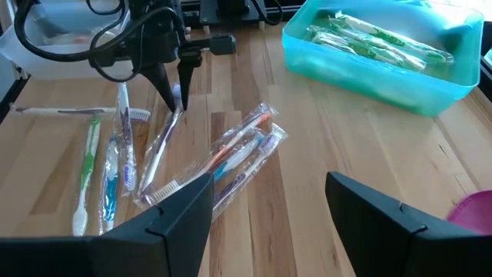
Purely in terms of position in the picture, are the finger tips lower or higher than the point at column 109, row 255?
Higher.

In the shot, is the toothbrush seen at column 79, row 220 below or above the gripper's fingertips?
Below.

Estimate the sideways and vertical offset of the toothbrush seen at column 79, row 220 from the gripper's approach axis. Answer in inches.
7.8 in to the left, then 4.8 in down.

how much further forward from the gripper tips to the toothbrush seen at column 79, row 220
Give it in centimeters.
About 12.4 cm.

